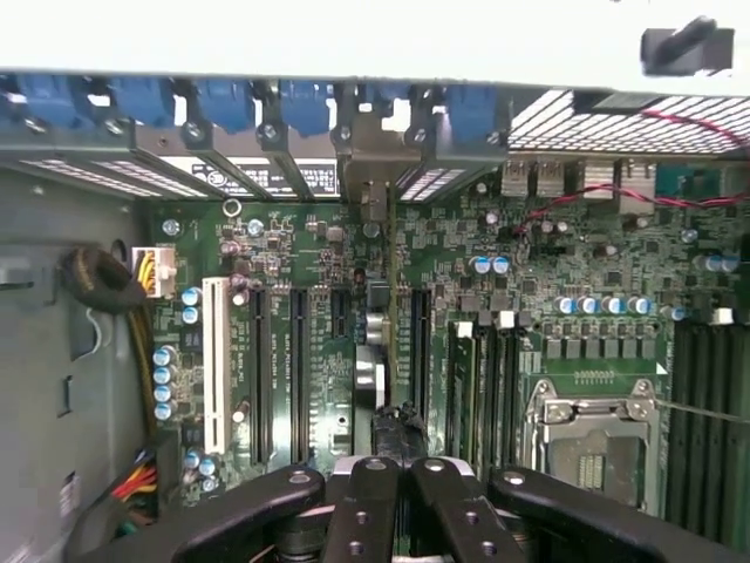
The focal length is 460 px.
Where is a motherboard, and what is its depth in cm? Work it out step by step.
Position in the image: (513, 311)
Opposite edges: (156, 334), (675, 339)
Size in the image = sqrt((675 - 156)^2 + (339 - 334)^2) = 519 px
Physical size ≈ 27.4 cm
Depth = focal length * physical size / size in the image = 460 * 27.4 / 519 = 24.3 cm
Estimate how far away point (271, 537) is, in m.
0.094
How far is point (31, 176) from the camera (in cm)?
15.3
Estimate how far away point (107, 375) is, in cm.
20.3
